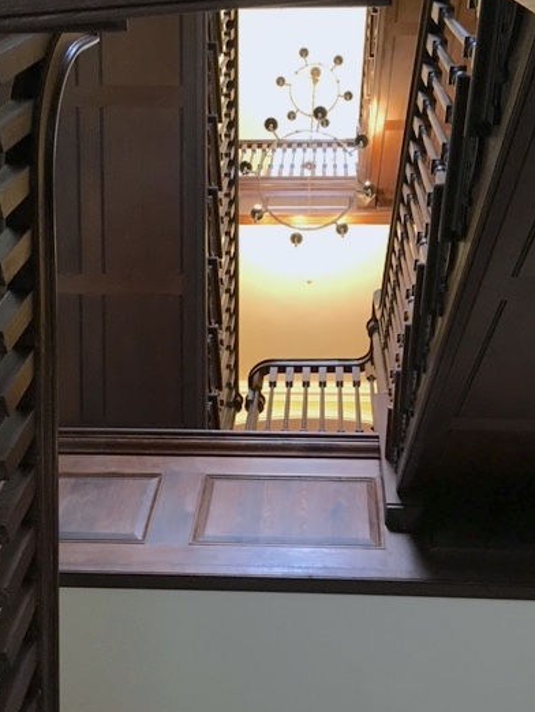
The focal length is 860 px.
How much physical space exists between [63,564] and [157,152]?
2136 mm

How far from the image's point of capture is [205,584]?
10.3ft

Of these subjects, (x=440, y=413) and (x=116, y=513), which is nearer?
(x=440, y=413)

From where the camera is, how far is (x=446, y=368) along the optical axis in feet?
7.42

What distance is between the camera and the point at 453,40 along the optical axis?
417cm

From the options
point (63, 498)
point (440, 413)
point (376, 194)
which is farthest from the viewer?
point (376, 194)

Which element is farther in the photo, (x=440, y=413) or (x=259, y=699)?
(x=259, y=699)

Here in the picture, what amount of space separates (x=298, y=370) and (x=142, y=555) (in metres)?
3.19

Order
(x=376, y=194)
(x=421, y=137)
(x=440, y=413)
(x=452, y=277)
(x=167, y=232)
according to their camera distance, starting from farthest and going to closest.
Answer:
(x=376, y=194), (x=167, y=232), (x=421, y=137), (x=440, y=413), (x=452, y=277)

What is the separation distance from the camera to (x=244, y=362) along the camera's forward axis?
1015 cm

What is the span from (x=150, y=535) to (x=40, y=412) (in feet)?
5.04

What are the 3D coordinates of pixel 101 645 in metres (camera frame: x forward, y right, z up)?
(3.25, -0.63, -1.10)

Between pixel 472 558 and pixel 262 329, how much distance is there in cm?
672

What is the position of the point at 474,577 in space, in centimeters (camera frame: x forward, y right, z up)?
(308, 75, -80)

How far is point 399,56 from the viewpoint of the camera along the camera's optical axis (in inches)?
223

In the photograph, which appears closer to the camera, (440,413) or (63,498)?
(440,413)

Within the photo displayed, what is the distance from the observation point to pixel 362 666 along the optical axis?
3.20m

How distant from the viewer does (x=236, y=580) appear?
3.12 m

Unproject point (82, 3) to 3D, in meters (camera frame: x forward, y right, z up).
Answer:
(1.07, -0.23, 0.43)

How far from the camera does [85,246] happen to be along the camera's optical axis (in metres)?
4.54

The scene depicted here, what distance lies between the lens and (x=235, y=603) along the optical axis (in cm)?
316

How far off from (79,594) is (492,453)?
62.3 inches

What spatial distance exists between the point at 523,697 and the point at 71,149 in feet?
10.6
